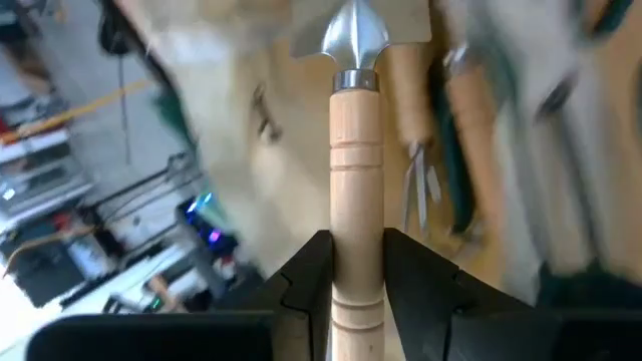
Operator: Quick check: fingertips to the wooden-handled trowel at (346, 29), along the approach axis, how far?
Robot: 13 millimeters
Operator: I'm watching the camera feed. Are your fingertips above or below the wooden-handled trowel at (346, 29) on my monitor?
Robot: below
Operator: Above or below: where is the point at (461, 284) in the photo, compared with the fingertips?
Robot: below
